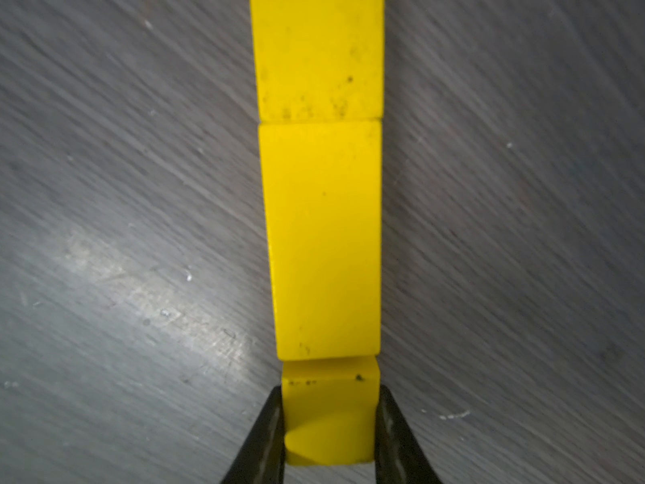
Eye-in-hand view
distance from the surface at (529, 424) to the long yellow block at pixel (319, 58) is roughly 136 millimeters
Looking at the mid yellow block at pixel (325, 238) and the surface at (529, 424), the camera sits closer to the mid yellow block at pixel (325, 238).
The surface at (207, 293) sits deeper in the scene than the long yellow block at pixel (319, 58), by 27 millimeters.
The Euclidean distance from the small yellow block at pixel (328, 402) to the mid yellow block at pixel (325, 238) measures 46 millimeters.
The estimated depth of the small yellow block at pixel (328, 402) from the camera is 80 millimeters.
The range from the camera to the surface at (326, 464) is 84 millimeters.
